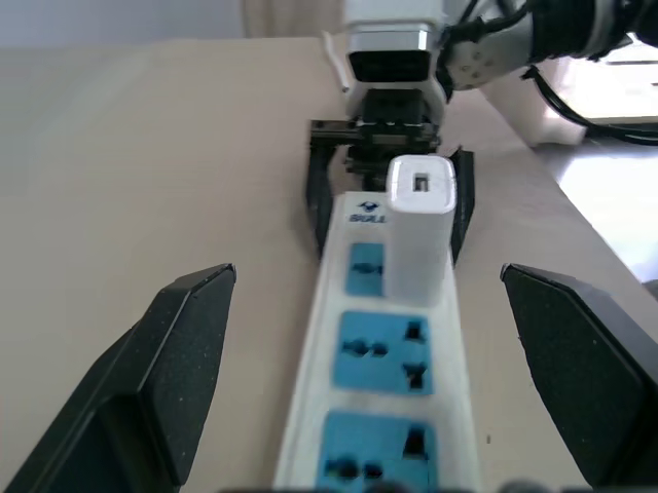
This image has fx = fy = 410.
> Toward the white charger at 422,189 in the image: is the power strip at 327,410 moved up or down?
up
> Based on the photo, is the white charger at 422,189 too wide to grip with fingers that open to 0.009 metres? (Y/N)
Y
